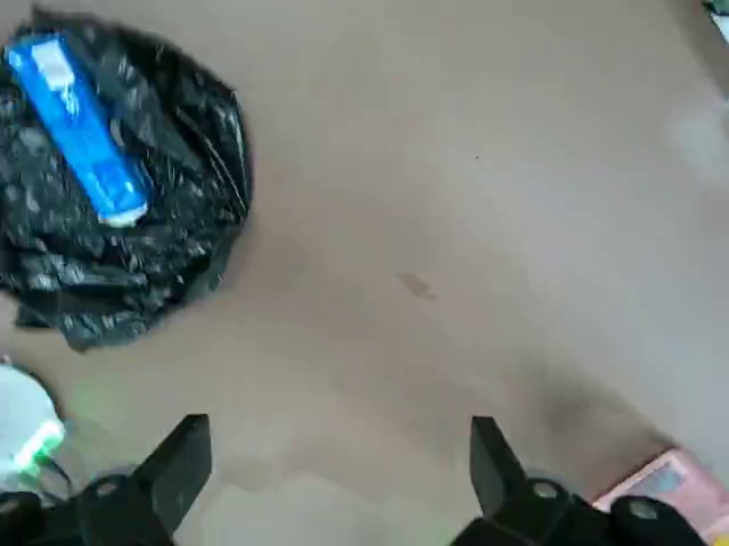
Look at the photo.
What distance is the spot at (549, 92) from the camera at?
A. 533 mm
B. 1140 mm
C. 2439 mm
A.
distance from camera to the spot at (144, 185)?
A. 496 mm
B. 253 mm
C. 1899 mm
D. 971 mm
A.
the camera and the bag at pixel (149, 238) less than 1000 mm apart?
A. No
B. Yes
B.
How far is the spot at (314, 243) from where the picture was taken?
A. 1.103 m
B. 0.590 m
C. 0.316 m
B.
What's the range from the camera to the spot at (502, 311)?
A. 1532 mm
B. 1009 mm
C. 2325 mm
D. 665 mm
D.
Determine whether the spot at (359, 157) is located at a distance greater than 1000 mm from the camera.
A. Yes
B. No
B.
